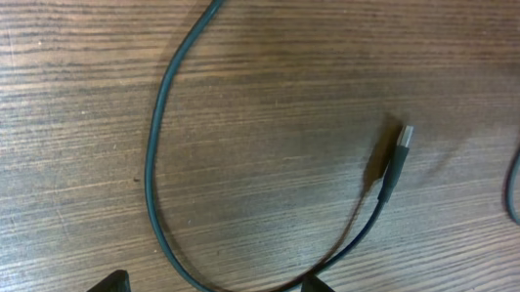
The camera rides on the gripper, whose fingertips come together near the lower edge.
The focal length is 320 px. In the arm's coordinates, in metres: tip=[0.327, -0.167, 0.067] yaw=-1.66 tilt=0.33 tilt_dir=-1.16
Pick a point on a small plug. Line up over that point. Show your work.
Small plug: pixel (396, 162)
Spot straight below the gripper: (175, 196)
Offset right in the picture ≈ 0.137 m
Offset up in the picture ≈ 0.012 m
Picture right, in the arm's axes = (cos(yaw), sin(yaw)) = (cos(-1.66), sin(-1.66)) = (-0.089, -0.996)
Picture up, in the arm's axes = (-sin(yaw), cos(yaw)) = (0.996, -0.089)
Move = offset right · picture right + offset up · picture up = 0.137 · (-0.089, -0.996) + 0.012 · (0.996, -0.089) = (0.000, -0.138) m
New position = tip + move = (0.327, -0.167) + (0.000, -0.138) = (0.327, -0.305) m
Length of the move = √(0.000² + (-0.138)²) = 0.138 m
Lined up before moving (within 0.02 m)? 0.138 ≥ 0.02, so no
